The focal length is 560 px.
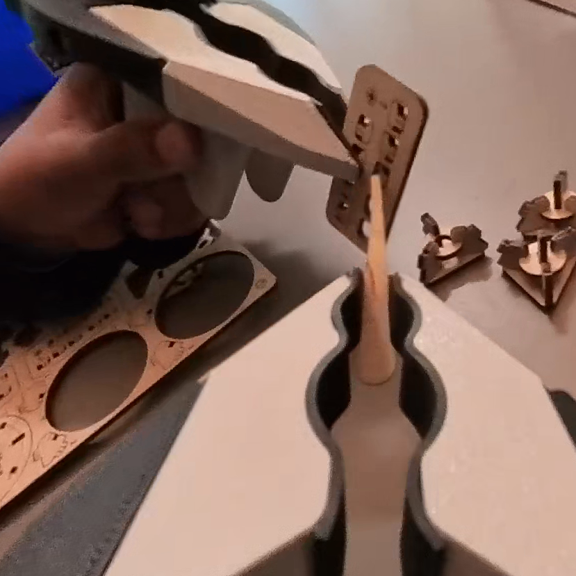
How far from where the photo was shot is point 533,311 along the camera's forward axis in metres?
0.201

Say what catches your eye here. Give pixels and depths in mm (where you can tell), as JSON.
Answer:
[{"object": "thin perforated plywood plate", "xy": [386, 136], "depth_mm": 156}, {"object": "pale tapered wooden stick", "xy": [374, 310]}]

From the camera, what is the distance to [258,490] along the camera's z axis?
7.5 cm

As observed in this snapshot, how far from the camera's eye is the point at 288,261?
0.278m

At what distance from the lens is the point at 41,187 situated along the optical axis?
0.814 feet

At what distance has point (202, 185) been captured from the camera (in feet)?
0.694

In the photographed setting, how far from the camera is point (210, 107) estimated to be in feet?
0.579
